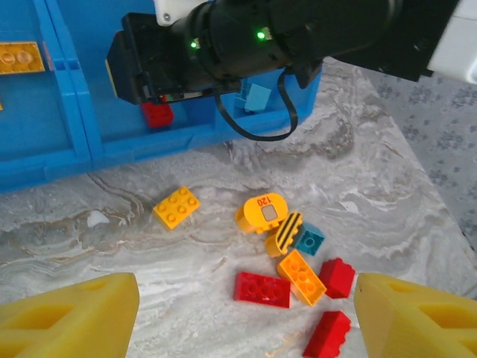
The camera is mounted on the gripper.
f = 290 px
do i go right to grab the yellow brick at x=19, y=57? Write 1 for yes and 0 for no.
0
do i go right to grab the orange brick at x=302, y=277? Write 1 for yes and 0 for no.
1
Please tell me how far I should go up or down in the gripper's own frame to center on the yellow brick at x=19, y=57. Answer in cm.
Move the gripper 5.5 centimetres up.
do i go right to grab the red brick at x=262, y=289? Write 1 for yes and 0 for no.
1
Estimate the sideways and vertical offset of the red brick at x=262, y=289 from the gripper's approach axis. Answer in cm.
Aligning the claw with the red brick at x=262, y=289 in the gripper's own frame takes 2.0 centimetres right and 18.9 centimetres down.
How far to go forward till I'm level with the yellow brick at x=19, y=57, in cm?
Looks like 28.2 centimetres.
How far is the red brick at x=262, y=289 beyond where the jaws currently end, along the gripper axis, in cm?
Still 18.3 centimetres.
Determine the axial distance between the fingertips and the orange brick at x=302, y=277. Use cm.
Around 21.0 centimetres to go.
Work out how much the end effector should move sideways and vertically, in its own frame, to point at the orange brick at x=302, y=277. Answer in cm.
The gripper should go 7.2 centimetres right and 19.7 centimetres down.
